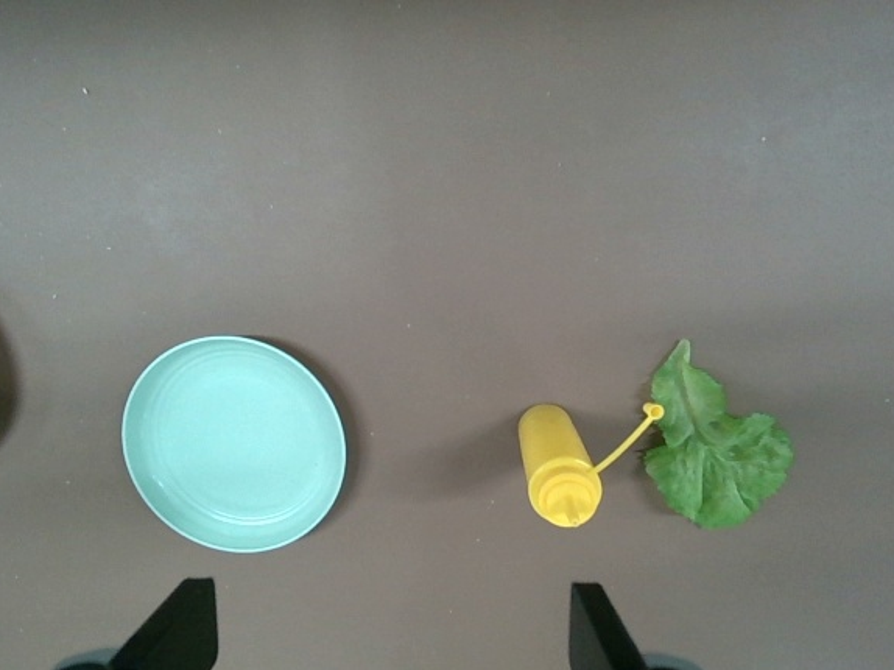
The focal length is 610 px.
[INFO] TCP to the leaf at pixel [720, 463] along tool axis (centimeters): 34.7
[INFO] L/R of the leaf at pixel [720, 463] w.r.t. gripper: right
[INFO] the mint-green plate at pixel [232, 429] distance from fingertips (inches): 16.2
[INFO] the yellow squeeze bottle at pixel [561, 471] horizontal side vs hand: right
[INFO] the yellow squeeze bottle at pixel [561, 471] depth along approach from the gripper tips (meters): 0.220
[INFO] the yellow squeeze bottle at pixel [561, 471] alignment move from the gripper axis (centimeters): right: 9.2, then down: 2.7
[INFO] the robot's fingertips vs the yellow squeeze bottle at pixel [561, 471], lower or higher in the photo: lower
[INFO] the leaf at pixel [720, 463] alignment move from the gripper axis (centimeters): right: 25.7, then down: 5.6
